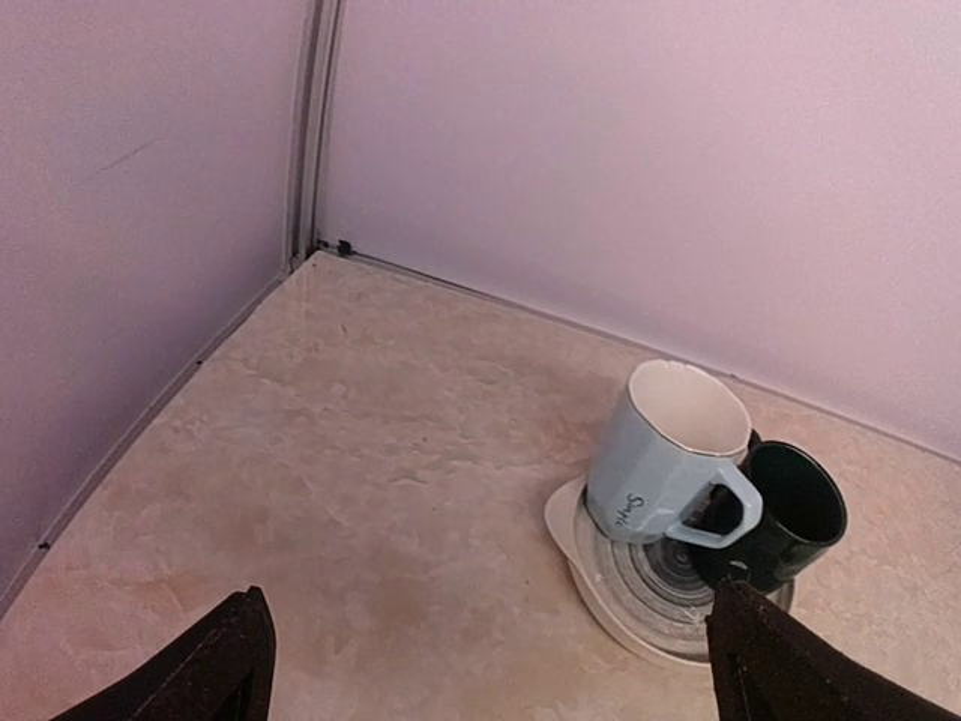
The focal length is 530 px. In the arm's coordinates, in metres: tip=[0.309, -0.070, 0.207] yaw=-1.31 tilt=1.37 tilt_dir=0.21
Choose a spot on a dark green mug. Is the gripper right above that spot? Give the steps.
Dark green mug: at (805, 514)
Where the gripper would land: below the image
Gap right in the image ≈ 0.269 m
Gap up in the image ≈ 0.139 m
Image right, in the arm's axes = (cos(yaw), sin(yaw)) = (cos(-1.31), sin(-1.31)) = (0.258, -0.966)
Image up, in the arm's axes = (-sin(yaw), cos(yaw)) = (0.966, 0.258)
Move = gap right × image right + gap up × image up = 0.269 × (0.258, -0.966) + 0.139 × (0.966, 0.258) = (0.204, -0.224) m
New position = tip + move = (0.309, -0.070) + (0.204, -0.224) = (0.513, -0.294) m
Distance to move = √(0.204² + (-0.224)²) = 0.303 m
Lined up (within 0.02 m)? 0.303 ≥ 0.02, so no
